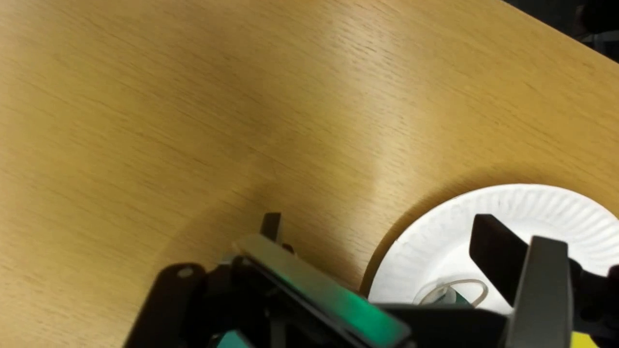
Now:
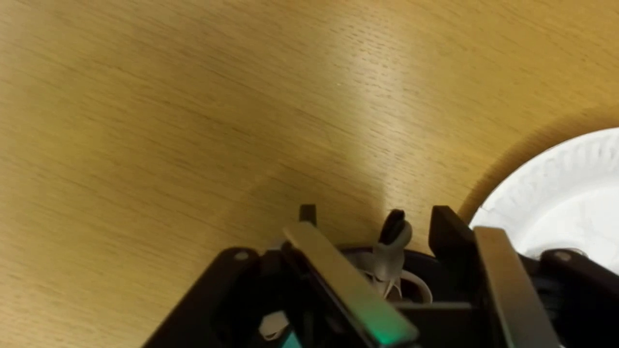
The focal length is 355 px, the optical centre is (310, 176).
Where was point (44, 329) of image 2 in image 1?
[27, 312]
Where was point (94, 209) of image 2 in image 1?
[74, 217]
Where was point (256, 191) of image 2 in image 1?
[211, 212]
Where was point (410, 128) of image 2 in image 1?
[344, 169]
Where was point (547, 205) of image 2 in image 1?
[454, 242]
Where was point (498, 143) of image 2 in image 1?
[419, 187]
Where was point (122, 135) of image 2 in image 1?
[102, 158]
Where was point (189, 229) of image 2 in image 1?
[152, 240]
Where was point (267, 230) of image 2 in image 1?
[218, 245]
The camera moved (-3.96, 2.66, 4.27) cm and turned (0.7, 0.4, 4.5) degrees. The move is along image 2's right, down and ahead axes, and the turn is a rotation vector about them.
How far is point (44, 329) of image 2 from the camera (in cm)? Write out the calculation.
Match in image 1: (27, 312)
Lens distortion: small
Without the rotation = (27, 312) rotated by (-0.7, -0.4, -4.5) degrees = (33, 340)
Parallax in x = 33 - 44 = -11 px
Pixels from centre = 33 - 310 = -277 px
Depth = (focal length · move right - pixels from centre · move ahead) / parallax = (355 · (-3.96) - (-277) · 4.27) / (-11) = (-1405.8 - (-1182.79)) / (-11) = -223.01 / (-11) = 20.3 cm
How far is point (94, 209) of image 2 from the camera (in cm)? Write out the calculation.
Match in image 1: (74, 217)
Lens distortion: small
Without the rotation = (74, 217) rotated by (-0.7, -0.4, -4.5) degrees = (74, 240)
Parallax in y = 240 - 209 = 31 px
Pixels from centre = 240 - 176 = 64 px
Depth = (focal length · move down - pixels from centre · move ahead) / parallax = (355 · 2.66 - 64 · 4.27) / 31 = (944.3 - 273.28) / 31 = 671.02 / 31 = 21.6 cm
